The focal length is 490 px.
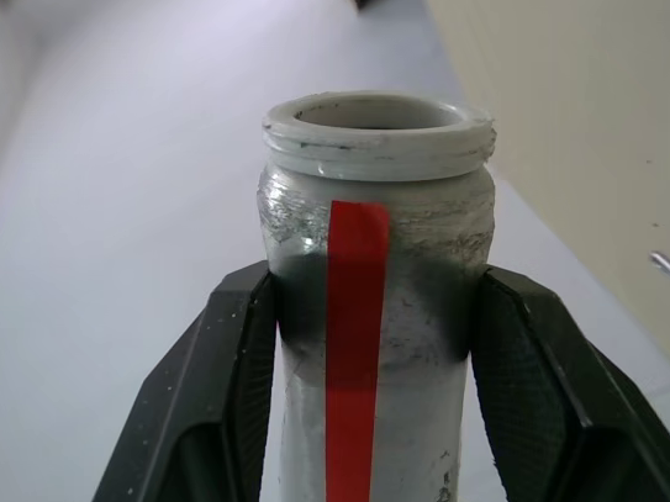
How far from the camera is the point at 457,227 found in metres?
0.075

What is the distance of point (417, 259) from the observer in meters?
0.075

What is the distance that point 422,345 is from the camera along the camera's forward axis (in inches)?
3.22

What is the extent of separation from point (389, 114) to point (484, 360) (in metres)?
0.050

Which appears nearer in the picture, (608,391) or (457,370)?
(608,391)

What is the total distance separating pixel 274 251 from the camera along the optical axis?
85mm

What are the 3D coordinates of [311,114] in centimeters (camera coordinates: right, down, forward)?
(-0.4, -2.6, 9.1)

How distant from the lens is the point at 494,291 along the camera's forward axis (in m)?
0.083

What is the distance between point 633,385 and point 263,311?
0.054 meters

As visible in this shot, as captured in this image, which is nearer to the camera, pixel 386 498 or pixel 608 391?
pixel 608 391

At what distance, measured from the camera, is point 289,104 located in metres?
0.089

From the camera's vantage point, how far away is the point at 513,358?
0.074 metres

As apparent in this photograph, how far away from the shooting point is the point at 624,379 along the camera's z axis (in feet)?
0.213

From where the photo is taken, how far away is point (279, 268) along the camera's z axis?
0.084 m

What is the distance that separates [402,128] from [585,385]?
57mm

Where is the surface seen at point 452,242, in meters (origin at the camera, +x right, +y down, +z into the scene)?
(0.018, -0.001, 0.076)

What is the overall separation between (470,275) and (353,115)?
39 mm

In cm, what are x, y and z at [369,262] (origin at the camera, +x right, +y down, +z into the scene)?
(0.5, 0.2, 7.4)

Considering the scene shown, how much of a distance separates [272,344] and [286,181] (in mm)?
29

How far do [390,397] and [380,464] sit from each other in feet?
0.049
